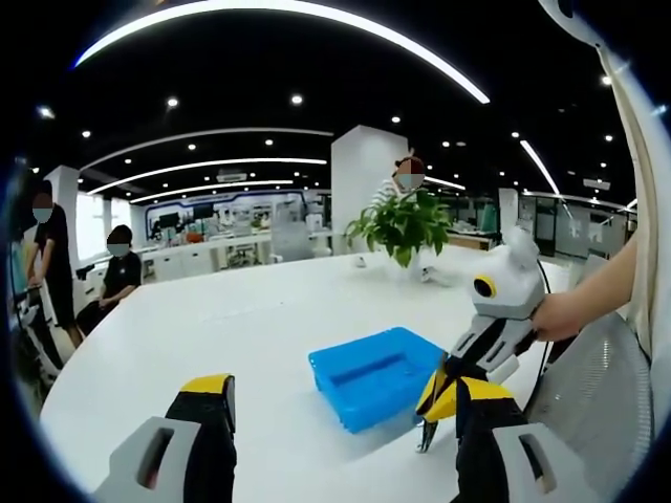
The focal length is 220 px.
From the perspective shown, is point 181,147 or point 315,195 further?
point 315,195

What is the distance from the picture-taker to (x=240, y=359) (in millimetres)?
341

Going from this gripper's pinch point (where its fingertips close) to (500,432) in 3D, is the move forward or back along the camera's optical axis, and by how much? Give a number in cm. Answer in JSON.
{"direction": "back", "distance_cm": 6.4}

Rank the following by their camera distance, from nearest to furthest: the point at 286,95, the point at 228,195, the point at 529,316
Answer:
the point at 529,316 → the point at 286,95 → the point at 228,195

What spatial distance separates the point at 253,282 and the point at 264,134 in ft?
12.962

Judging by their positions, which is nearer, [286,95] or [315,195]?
[286,95]

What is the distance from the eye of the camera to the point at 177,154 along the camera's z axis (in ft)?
10.023

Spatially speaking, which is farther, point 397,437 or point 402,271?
point 402,271

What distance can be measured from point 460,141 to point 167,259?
512.0 cm

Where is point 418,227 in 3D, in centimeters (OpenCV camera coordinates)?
(23.3, -14.5, 69.7)

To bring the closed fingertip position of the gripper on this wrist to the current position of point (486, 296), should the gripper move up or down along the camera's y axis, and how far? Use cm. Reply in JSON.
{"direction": "up", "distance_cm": 3.5}

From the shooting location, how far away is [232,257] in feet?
14.067

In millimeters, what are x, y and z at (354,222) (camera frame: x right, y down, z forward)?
(25, -190, 840)

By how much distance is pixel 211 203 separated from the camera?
14.591ft

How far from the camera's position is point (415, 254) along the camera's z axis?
0.768 m

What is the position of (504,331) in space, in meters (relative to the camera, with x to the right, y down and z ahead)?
(0.150, 0.057, 0.169)

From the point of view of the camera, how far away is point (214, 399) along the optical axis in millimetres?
68

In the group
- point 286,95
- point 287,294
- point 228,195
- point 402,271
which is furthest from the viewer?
point 228,195

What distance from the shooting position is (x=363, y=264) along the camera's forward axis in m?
1.025

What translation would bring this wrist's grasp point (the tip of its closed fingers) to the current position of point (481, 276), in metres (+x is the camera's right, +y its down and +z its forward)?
(0.121, -0.055, 0.065)

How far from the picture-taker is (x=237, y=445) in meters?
0.171

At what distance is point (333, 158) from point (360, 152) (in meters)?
0.800

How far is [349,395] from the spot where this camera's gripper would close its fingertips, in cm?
18.7

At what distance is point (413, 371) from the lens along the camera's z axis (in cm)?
31.1

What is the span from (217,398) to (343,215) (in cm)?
361.8

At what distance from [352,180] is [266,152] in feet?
8.225

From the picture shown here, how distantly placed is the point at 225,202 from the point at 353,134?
11.346 ft
